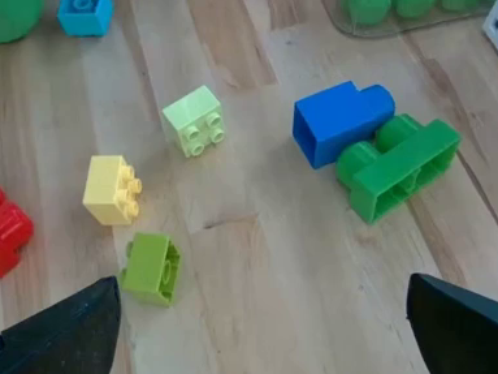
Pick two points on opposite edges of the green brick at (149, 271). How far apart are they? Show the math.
True size ≈ 3.7 cm
Edge pixels: (144, 302), (157, 234)
Size in the image = √((157 − 144)² + (302 − 234)²) = 69 px
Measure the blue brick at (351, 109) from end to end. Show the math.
True size ≈ 6.0 cm
Edge pixels: (298, 142), (385, 89)
Size in the image = √((385 − 298)² + (142 − 89)²) = 102 px
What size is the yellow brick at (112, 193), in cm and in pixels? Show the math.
True size ≈ 4.1 cm
Edge pixels: (112, 157), (112, 224)
Size in the image = 224 − 157 = 67 px
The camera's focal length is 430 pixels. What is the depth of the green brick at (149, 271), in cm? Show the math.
Distance from the camera = focal length × true size / size in the image = 430 × 3.7 / 69 = 23.1 cm
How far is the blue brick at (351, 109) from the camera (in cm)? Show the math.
Distance from the camera = focal length × true size / size in the image = 430 × 6.0 / 102 = 25.3 cm
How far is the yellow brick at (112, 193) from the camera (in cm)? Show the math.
Distance from the camera = focal length × true size / size in the image = 430 × 4.1 / 67 = 26.3 cm
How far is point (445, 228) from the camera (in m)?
0.248
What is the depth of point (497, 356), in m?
0.076
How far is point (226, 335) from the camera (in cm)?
23.6
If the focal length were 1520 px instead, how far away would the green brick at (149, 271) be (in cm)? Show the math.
Distance from the camera = focal length × true size / size in the image = 1520 × 3.7 / 69 = 81.5 cm
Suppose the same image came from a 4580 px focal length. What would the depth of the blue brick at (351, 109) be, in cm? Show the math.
Distance from the camera = focal length × true size / size in the image = 4580 × 6.0 / 102 = 269.4 cm
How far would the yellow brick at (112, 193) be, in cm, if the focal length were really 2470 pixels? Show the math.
Distance from the camera = focal length × true size / size in the image = 2470 × 4.1 / 67 = 151.1 cm
